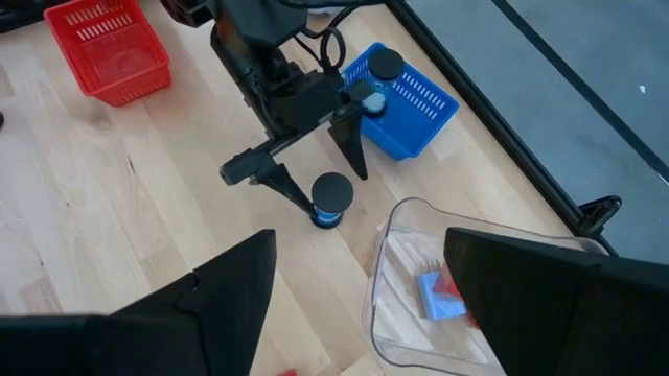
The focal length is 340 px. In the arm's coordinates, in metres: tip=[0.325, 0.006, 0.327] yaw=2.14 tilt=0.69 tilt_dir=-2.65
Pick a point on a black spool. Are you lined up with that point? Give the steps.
Black spool: at (386, 64)
Going straight down, the gripper lands at: (324, 289)
Offset right in the picture: about 0.070 m
Offset up in the picture: about 0.267 m
Picture right, in the arm's axes = (cos(yaw), sin(yaw)) = (cos(2.14), sin(2.14)) = (-0.539, 0.842)
Picture up, in the arm's axes = (-sin(yaw), cos(yaw)) = (-0.842, -0.539)
Move = offset right * picture right + offset up * picture up = 0.070 * (-0.539, 0.842) + 0.267 * (-0.842, -0.539) = (-0.263, -0.085) m
New position = tip + move = (0.325, 0.006) + (-0.263, -0.085) = (0.062, -0.079) m
Distance to move = sqrt((-0.263)^2 + (-0.085)^2) = 0.276 m
Lined up (within 0.02 m)? 0.276 >= 0.02, so no
